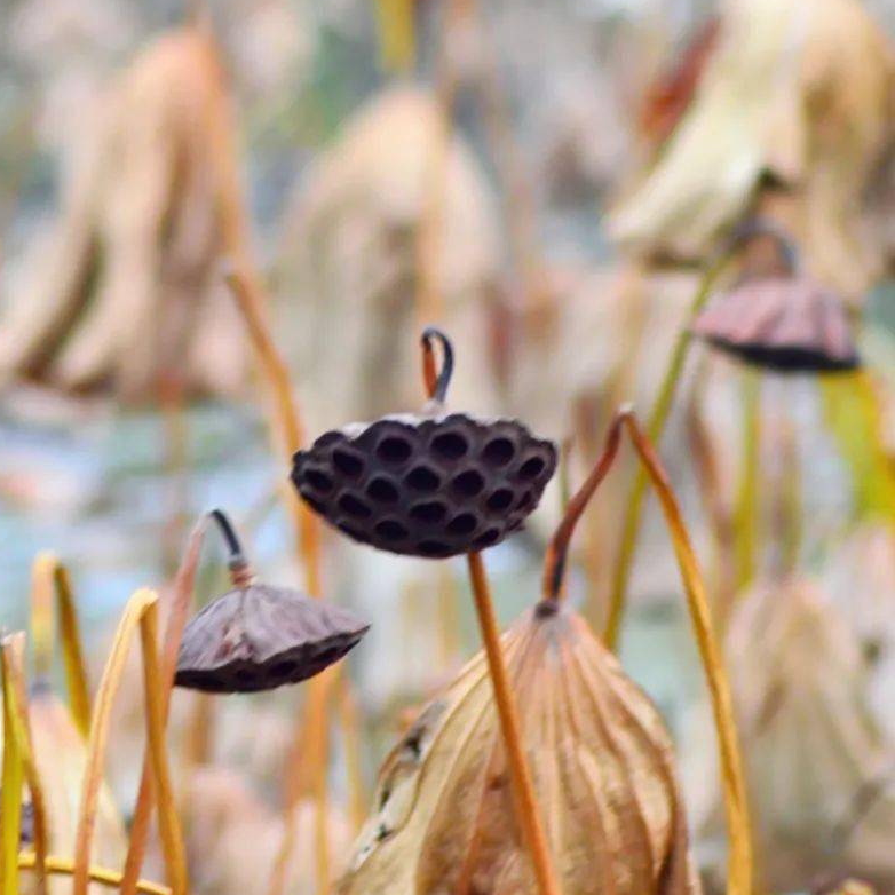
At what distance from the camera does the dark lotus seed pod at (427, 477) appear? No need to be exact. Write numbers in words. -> one hundred forty-four centimetres
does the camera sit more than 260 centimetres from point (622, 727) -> no
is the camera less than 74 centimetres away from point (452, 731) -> no
